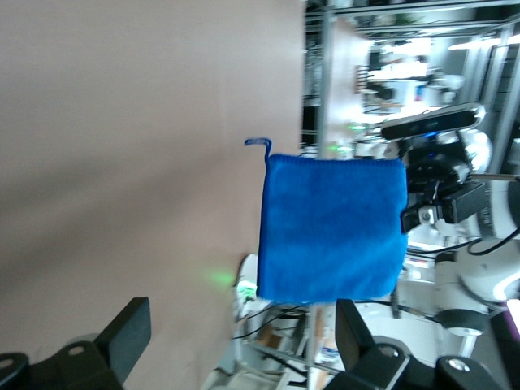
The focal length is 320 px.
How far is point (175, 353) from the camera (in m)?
0.763
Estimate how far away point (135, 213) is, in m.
0.582
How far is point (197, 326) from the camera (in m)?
0.842
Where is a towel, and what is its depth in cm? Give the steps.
Position in the image: (333, 241)
Opposite edges: (326, 160), (326, 302)
Size in pixels = 302 - 160 = 142 px
Real size ≈ 14.4 cm
Distance from the camera = focal length * real size / size in pixels = 320 * 14.4 / 142 = 32.5 cm
